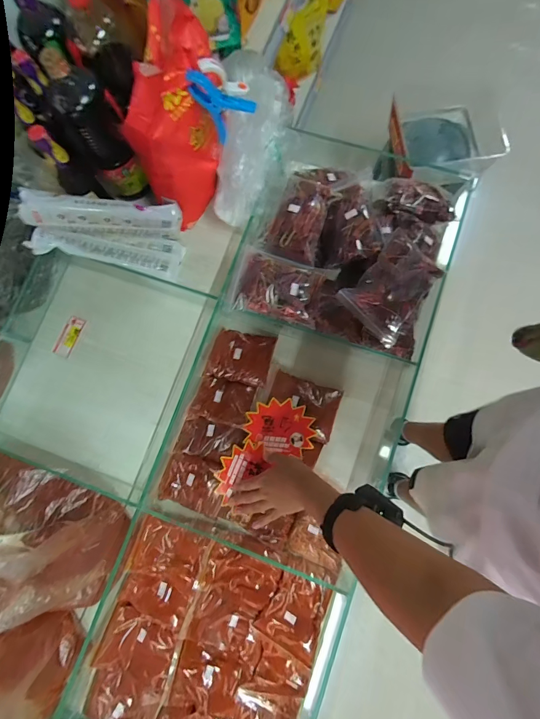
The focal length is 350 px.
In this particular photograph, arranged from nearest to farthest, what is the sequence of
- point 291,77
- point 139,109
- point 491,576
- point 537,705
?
point 537,705, point 491,576, point 139,109, point 291,77

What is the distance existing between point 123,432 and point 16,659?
383 mm

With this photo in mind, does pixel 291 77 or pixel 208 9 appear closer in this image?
pixel 208 9

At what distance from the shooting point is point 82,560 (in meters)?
0.598

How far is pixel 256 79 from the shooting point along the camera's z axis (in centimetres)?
65.7

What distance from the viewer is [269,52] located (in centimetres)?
113.5

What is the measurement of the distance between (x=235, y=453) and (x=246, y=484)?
0.073 m

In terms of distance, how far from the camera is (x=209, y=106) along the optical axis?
577 mm

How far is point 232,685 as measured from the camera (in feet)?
2.018

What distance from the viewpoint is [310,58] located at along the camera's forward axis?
4.933 ft

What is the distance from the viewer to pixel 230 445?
26.64 inches

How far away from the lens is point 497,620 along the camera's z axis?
23.3 cm

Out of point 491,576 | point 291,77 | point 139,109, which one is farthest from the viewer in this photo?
point 291,77

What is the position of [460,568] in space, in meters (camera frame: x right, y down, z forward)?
(0.176, 0.194, 0.321)

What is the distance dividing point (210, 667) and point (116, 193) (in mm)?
981

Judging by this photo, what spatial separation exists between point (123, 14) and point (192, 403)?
2.943 feet

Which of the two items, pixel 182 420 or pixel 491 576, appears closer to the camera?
pixel 491 576

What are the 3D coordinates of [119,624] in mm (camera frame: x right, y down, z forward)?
(-277, 487, 638)

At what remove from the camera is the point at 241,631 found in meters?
0.624

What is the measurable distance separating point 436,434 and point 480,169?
85.9 cm

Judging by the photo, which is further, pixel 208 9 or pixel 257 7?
pixel 257 7

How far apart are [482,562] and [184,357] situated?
0.626 metres

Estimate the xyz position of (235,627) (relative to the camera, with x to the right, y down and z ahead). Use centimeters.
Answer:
(-6.3, 48.4, 62.7)
